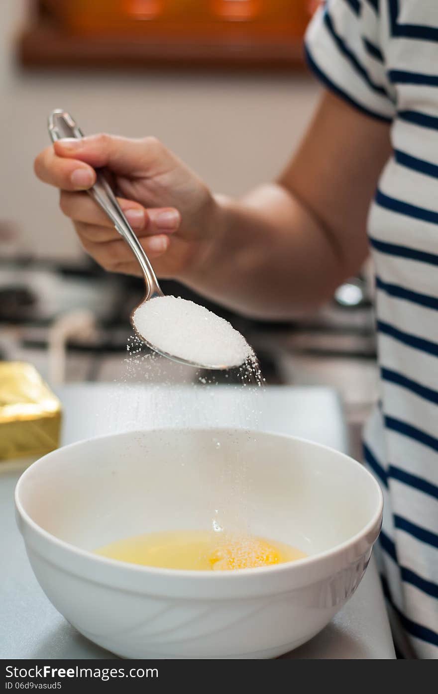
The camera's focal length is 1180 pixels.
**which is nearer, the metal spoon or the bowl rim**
bowl rim

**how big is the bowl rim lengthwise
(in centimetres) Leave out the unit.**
15.6

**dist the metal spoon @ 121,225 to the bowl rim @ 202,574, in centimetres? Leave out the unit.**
28.0

